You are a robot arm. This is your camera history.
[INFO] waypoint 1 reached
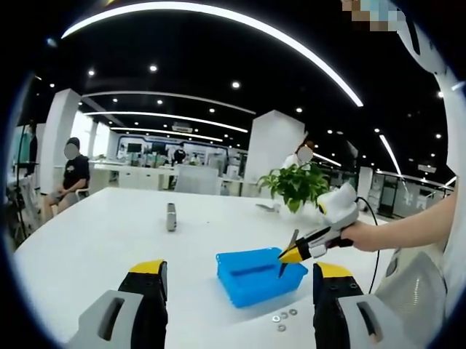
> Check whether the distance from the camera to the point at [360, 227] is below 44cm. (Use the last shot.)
yes
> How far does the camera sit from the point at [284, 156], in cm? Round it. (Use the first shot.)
313
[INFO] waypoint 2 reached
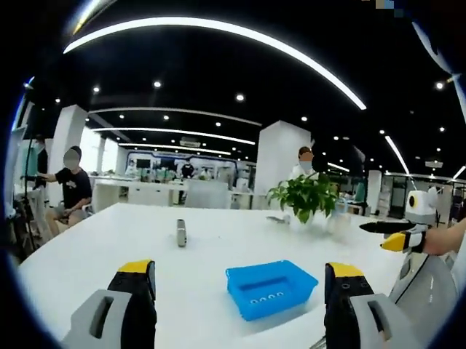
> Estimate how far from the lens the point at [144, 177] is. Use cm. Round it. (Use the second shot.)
460
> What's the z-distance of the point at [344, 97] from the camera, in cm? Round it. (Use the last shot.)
186
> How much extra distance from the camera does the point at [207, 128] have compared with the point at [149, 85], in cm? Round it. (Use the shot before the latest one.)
260
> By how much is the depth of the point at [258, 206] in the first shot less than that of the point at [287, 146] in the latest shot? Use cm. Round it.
204
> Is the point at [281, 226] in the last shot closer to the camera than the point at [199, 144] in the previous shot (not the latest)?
yes
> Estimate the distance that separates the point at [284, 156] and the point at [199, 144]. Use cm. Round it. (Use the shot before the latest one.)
302
